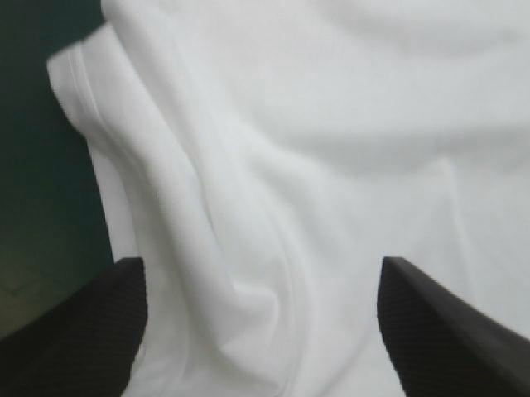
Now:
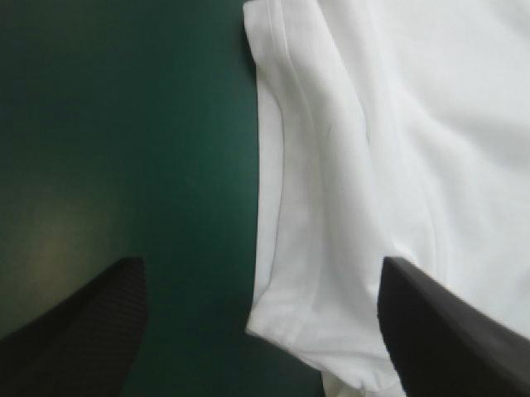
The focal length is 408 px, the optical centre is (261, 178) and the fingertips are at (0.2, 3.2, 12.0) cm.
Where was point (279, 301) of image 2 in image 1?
[149, 376]
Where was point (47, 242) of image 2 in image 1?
out of view
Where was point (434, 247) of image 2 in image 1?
[290, 281]
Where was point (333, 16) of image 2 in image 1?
[141, 62]
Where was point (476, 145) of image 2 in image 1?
[322, 164]
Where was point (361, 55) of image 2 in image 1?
[176, 103]
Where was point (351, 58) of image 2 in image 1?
[167, 105]
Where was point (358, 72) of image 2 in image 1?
[178, 120]
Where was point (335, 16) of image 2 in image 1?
[143, 62]
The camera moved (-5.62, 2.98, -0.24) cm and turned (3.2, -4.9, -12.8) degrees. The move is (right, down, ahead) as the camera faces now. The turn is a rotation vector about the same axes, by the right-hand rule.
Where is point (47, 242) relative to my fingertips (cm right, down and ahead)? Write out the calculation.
Match in image 1: out of view, so can't triangulate
Depth by eye ≈ 19.8 cm
Right of the camera ≈ -10.2 cm
Down from the camera ≈ 3.1 cm
Offset = (right, down, depth) - fingertips = (-10.2, 3.1, 19.8) - (0.2, 3.2, 12.0) = (-10.4, -0.1, 7.8) cm
Between the fingers? no
